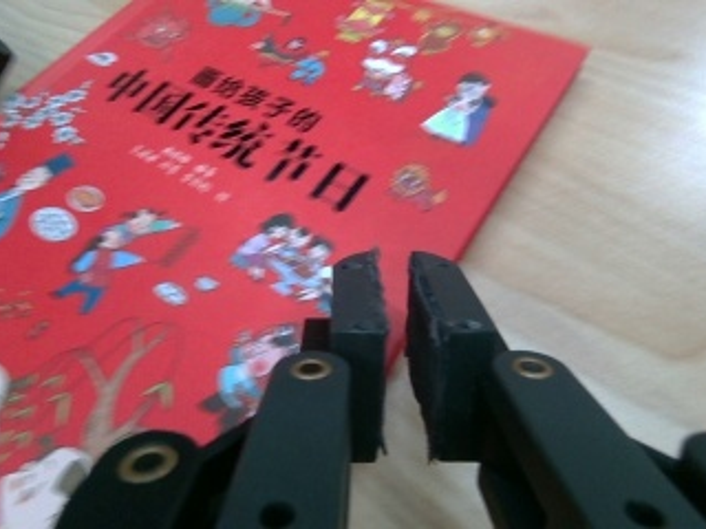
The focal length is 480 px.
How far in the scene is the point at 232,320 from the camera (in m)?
0.125

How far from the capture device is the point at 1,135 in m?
0.168

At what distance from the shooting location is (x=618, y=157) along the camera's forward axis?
0.492 ft

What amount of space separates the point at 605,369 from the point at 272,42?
0.158m

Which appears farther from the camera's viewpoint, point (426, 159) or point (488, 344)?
point (426, 159)

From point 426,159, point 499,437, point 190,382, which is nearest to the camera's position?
point 499,437

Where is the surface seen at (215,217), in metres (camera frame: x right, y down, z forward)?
(-0.041, -0.014, 0.144)

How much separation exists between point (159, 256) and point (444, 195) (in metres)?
0.084

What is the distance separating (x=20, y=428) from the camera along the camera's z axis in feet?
0.382

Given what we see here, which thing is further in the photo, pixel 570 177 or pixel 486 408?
pixel 570 177

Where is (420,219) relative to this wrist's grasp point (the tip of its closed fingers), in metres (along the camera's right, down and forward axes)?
(0.009, -0.019, 0.017)

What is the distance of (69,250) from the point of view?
14.2cm

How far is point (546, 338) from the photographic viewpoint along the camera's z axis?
0.409 feet

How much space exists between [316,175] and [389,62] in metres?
0.056

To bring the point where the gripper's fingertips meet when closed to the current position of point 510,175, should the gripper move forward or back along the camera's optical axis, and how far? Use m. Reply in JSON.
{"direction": "forward", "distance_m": 0.035}

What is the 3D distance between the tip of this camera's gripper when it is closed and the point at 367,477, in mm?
44

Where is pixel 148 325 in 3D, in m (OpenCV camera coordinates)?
(-0.054, 0.016, 0.128)

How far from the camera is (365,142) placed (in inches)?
6.00

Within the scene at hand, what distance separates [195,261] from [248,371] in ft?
0.153

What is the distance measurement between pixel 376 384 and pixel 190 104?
0.443 feet

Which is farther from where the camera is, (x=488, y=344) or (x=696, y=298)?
(x=696, y=298)

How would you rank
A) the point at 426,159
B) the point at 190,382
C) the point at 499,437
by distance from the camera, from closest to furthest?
the point at 499,437, the point at 190,382, the point at 426,159

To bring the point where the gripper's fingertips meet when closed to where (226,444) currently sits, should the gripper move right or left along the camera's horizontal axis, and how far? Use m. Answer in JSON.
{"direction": "left", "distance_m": 0.025}

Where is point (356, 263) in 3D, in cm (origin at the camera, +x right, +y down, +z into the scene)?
(0.1, 0.0, 9.6)

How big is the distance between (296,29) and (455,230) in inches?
4.30

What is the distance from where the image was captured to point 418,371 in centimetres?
8.6

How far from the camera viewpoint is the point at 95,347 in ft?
0.412
